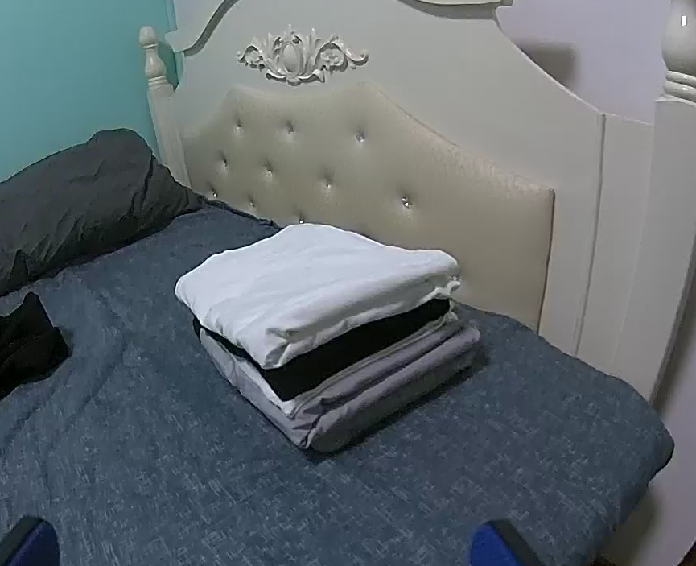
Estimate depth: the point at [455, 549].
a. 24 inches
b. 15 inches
b. 15 inches
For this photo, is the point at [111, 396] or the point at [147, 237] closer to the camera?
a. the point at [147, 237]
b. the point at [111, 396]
b. the point at [111, 396]
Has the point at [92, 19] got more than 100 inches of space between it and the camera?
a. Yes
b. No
b. No
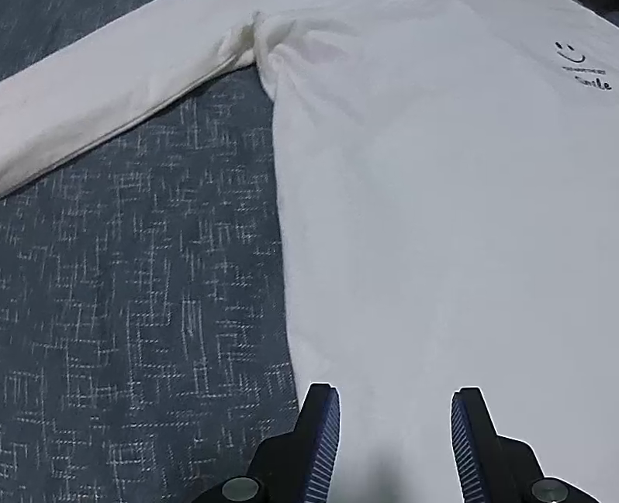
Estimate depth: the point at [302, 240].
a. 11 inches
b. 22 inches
a. 11 inches
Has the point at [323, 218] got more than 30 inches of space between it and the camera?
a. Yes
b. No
b. No
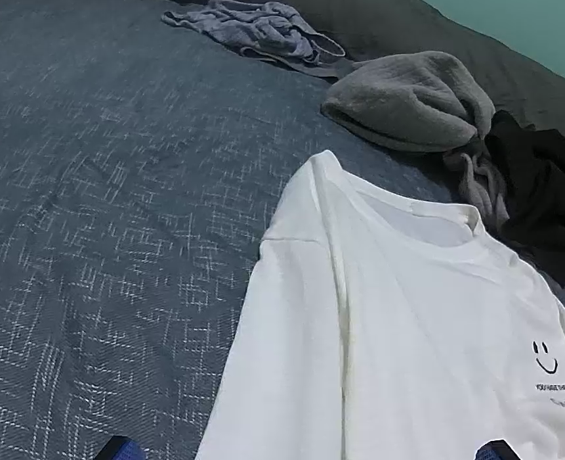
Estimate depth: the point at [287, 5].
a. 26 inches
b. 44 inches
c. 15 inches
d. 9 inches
a. 26 inches
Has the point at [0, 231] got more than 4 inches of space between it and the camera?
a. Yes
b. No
a. Yes
